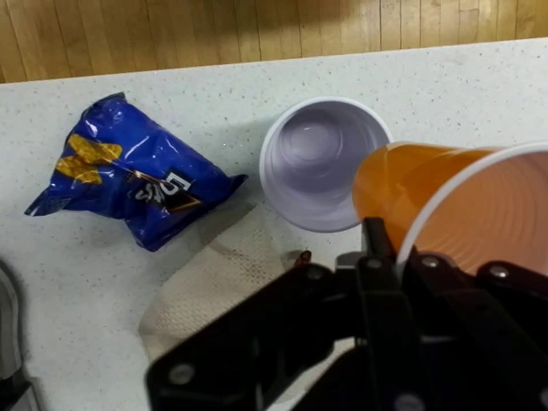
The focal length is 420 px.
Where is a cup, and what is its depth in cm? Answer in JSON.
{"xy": [327, 132], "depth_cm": 38.7}
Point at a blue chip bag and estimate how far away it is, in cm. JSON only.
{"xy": [132, 176], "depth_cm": 34.4}
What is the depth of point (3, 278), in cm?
37.8
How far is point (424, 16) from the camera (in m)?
1.210
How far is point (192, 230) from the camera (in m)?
0.410
